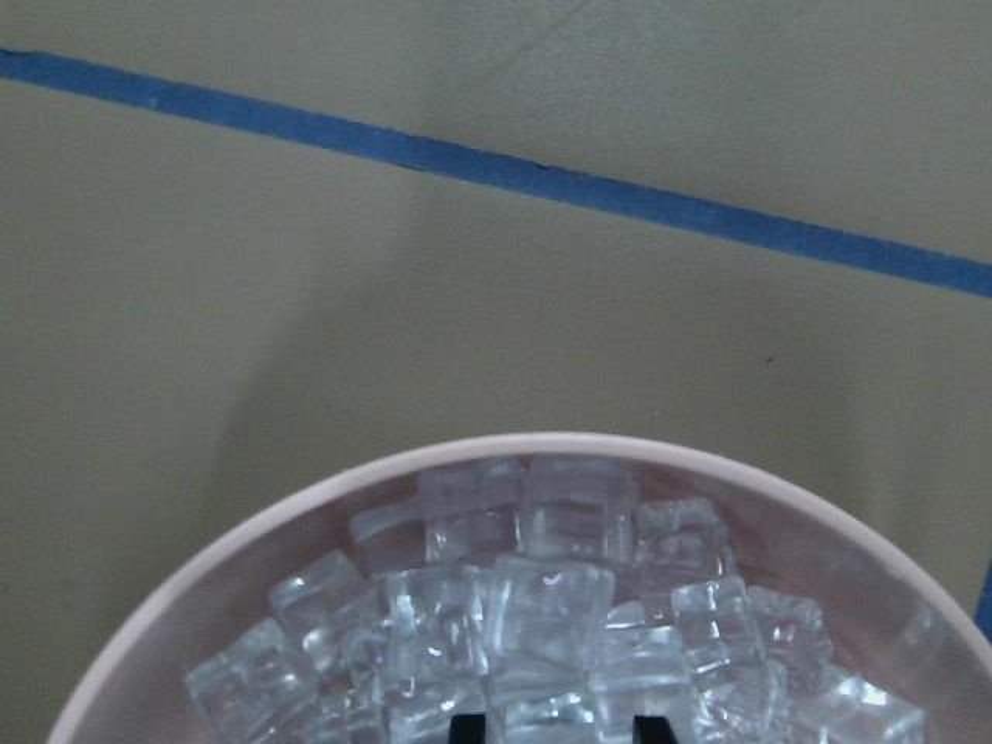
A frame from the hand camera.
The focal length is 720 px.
Tell me the width of the ice cube near x=549, y=605 in the real world. [inches] Round it. Just the number.

1

